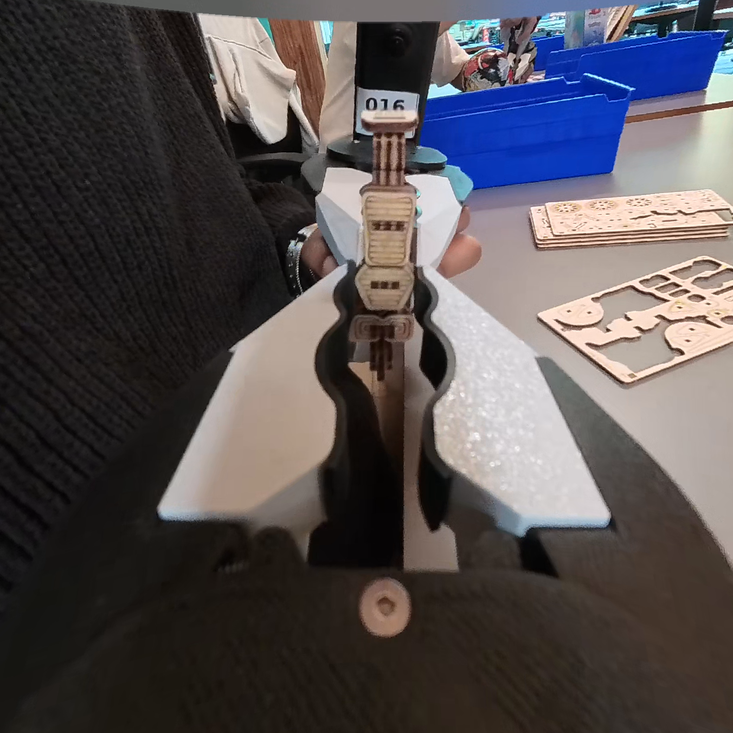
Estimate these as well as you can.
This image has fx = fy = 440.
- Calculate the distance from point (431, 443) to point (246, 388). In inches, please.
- about 1.5 inches
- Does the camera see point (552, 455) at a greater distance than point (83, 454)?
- nope
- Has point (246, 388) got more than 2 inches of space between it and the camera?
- yep
